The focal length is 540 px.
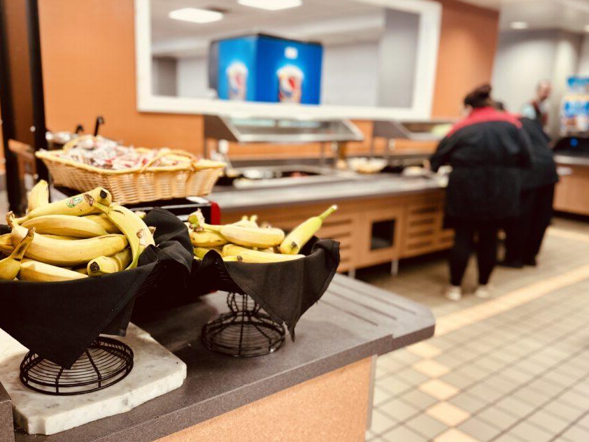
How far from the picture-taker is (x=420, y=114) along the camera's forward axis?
7.06 metres

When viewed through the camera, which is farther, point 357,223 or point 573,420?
point 357,223

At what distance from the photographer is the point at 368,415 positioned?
5.31ft

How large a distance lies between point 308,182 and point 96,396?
12.1 feet

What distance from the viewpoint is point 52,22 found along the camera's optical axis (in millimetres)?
3929

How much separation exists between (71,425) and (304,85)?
6.98 meters

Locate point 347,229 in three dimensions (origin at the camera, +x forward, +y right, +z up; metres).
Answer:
(4.58, 0.45, -0.07)

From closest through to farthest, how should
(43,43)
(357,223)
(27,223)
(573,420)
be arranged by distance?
(27,223), (573,420), (43,43), (357,223)

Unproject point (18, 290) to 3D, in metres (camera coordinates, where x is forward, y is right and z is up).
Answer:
(0.88, -0.46, -0.11)

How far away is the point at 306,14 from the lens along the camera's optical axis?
32.3 feet

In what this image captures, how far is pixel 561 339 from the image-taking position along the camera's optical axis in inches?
155

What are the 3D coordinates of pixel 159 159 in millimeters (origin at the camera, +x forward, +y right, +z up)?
(1760, -438, 199)

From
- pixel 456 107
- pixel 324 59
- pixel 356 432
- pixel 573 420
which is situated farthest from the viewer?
pixel 324 59

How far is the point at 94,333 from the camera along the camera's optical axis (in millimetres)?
938

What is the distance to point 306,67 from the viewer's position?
755cm

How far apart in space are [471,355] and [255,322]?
103 inches

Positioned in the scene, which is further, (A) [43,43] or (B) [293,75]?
(B) [293,75]

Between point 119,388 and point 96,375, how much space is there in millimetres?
67

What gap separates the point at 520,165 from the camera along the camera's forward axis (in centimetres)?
454

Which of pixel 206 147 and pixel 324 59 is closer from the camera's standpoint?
pixel 206 147

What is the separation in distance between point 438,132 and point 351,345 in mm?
4906

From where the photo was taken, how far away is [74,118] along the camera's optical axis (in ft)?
13.6

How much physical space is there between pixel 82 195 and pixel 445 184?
4421 millimetres
